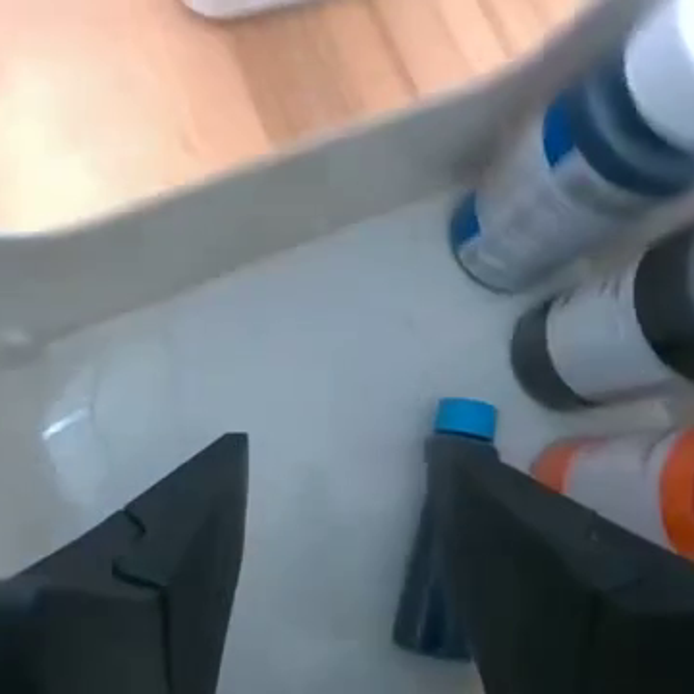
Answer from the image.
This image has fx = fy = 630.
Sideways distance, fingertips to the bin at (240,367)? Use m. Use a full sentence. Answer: I need to move sideways to line up with the bin at (240,367), and the move is 0.025 metres left.
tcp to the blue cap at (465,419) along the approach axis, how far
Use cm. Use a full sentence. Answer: Along the gripper's pointing direction, the blue cap at (465,419) lies ahead of the fingertips by 5.3 centimetres.
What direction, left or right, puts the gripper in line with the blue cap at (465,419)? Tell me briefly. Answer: The blue cap at (465,419) lies to the gripper's right.
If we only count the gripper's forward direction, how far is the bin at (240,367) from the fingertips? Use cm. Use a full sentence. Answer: In the pointing direction, the distance still to close between the jaws and the bin at (240,367) is 6.8 centimetres.
